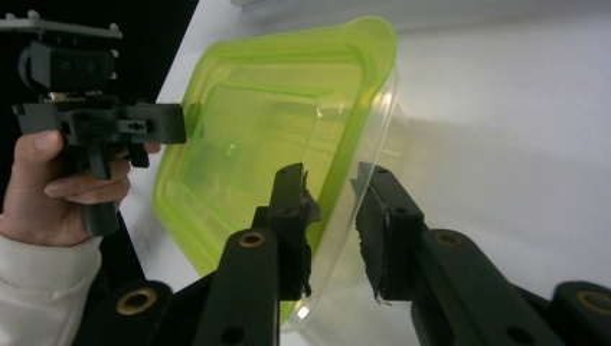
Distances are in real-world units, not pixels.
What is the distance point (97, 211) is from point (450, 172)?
27.6 cm

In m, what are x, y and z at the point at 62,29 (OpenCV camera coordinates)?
(-0.172, -0.102, 0.221)

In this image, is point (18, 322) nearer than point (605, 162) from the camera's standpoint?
No

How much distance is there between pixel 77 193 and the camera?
0.250 m

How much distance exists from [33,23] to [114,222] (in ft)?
0.524

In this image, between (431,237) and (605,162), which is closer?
(431,237)

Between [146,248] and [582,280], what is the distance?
342 mm

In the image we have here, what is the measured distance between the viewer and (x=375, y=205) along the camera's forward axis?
0.270 feet

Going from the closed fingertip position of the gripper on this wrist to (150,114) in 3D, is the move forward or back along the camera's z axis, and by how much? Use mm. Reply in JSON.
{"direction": "forward", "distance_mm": 96}

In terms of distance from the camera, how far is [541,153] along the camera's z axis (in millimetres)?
103

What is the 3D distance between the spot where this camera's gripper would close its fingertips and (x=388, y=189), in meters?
0.030

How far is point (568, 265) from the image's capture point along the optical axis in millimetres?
90

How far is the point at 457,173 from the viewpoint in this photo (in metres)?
0.120

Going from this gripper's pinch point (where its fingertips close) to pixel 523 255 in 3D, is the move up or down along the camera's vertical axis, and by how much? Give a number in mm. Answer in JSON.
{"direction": "down", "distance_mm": 20}

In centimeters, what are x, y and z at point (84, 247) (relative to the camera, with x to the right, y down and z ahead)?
(-20.3, 6.9, 28.7)

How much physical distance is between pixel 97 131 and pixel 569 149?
0.258m

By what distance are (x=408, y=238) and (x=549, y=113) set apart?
0.074m

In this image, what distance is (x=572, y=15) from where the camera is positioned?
0.352 ft

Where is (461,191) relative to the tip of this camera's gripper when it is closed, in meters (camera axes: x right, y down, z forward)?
(0.050, 0.000, 0.005)

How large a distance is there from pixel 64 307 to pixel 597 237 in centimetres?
38.5

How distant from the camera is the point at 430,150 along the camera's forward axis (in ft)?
0.431

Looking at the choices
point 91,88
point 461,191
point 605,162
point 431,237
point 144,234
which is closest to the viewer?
point 431,237

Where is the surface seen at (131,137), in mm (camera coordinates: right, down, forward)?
(-123, -25, 221)

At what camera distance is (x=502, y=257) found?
4.03 inches

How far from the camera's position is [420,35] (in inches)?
5.97

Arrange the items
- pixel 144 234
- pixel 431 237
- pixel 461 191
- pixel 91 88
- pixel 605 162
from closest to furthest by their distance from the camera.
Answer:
pixel 431 237
pixel 605 162
pixel 461 191
pixel 91 88
pixel 144 234

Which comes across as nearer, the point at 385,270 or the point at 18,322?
the point at 385,270
